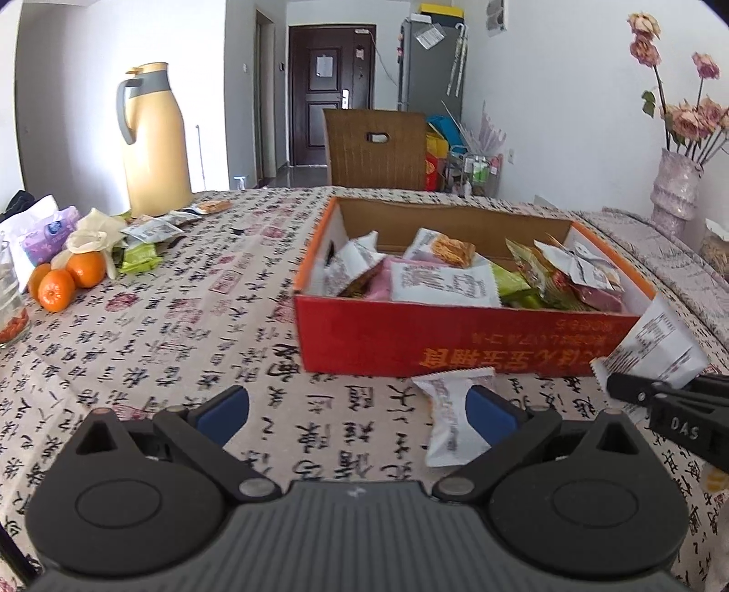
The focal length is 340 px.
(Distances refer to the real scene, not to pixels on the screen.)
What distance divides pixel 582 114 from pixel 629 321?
131.2 cm

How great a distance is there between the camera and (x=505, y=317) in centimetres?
20.6

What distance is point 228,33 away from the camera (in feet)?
6.270

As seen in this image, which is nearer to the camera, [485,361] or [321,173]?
[485,361]

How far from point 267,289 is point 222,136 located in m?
2.582

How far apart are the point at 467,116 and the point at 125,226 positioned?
280.0 cm

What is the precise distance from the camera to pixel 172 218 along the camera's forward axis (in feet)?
1.635

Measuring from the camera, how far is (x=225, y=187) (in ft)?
8.424

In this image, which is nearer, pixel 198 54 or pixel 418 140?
pixel 418 140

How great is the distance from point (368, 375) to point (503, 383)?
0.342 ft

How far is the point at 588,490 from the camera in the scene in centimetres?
4.9

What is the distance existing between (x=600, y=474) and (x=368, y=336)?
17.6 cm

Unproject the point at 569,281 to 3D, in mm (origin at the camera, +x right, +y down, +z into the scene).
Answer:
(186, -21, 259)

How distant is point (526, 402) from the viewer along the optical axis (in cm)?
22.5

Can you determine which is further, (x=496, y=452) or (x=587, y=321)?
(x=587, y=321)

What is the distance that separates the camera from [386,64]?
3661mm

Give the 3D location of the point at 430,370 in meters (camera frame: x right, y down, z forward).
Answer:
(0.052, 0.047, 0.239)

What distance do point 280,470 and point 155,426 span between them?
121 millimetres

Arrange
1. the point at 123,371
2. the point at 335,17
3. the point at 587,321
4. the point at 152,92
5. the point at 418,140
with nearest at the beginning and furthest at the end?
1. the point at 587,321
2. the point at 123,371
3. the point at 152,92
4. the point at 418,140
5. the point at 335,17

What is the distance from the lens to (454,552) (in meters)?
0.042

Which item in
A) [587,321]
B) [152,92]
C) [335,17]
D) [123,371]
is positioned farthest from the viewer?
[335,17]

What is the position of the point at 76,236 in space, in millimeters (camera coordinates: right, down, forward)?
(-369, -90, 325)

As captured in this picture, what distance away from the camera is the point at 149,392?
21.8 centimetres
